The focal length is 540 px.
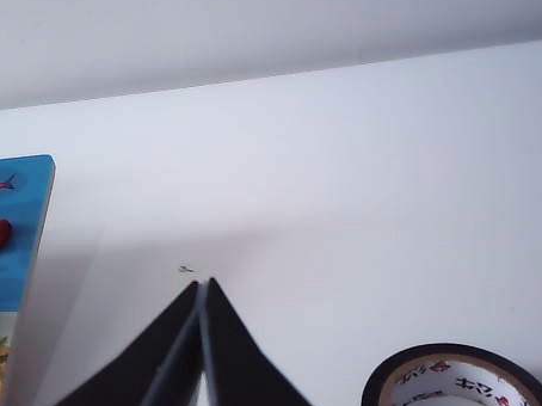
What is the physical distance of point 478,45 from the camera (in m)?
0.578

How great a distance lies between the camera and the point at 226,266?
299 millimetres

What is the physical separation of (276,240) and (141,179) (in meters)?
0.131

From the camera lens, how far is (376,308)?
26.3 centimetres

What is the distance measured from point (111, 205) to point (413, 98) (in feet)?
0.878

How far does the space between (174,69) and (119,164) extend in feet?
0.618

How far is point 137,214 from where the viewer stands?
35.3cm

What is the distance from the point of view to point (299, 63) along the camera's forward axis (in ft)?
1.890

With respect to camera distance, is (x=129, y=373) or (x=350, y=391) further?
(x=350, y=391)

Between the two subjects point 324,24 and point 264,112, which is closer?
point 264,112

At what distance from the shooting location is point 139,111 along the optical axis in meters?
0.507

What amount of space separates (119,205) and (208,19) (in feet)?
0.864

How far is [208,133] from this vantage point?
45.3 cm

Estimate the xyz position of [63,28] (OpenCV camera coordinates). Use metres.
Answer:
(-0.210, -0.177, 0.539)

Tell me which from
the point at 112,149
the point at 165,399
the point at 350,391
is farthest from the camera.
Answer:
the point at 112,149

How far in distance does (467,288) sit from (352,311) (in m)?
0.057

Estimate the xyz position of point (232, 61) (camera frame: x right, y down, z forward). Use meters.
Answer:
(-0.041, -0.149, 0.569)

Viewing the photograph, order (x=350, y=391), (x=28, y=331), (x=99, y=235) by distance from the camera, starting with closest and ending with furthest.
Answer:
1. (x=350, y=391)
2. (x=28, y=331)
3. (x=99, y=235)

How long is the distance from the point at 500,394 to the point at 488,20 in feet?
1.515

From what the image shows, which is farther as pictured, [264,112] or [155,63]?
[155,63]

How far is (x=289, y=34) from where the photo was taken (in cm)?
55.9

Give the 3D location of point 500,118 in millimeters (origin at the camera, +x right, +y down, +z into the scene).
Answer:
(171, -63, 420)

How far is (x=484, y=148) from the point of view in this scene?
0.385 metres
